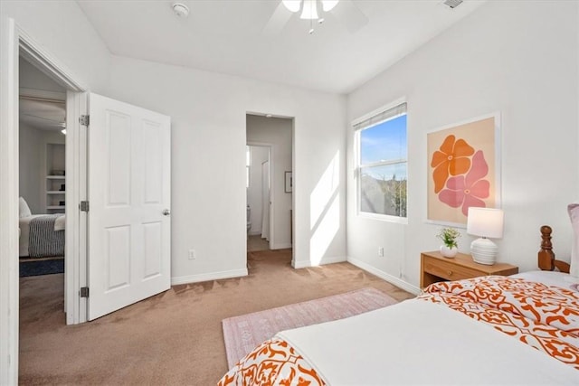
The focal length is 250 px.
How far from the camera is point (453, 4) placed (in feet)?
6.90

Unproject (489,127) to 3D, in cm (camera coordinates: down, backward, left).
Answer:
(-55, -208, -168)

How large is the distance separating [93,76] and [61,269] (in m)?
2.90

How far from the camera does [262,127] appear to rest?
4.91 meters

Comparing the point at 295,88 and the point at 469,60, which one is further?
the point at 295,88

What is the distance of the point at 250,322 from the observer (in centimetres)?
218

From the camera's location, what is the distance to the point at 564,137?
165 centimetres

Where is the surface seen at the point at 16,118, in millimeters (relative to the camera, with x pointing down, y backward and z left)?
(-429, -1438, 1576)

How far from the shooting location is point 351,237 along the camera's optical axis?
3957 mm

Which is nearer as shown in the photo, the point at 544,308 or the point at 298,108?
the point at 544,308

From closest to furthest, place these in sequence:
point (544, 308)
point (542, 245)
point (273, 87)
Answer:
point (544, 308) < point (542, 245) < point (273, 87)

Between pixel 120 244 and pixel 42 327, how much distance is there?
2.73 ft

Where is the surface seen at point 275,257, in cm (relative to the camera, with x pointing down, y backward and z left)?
(114, -441, 25)

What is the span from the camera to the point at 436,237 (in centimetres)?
256

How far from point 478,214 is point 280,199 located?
3.64 metres

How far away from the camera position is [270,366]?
76cm

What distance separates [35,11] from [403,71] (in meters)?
3.27

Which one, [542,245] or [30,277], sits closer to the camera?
[542,245]

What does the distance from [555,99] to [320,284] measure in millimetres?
2669

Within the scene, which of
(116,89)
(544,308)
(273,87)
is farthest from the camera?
(273,87)

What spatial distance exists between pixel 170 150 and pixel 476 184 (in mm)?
3225

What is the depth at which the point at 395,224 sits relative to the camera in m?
3.10

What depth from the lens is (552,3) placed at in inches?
67.4
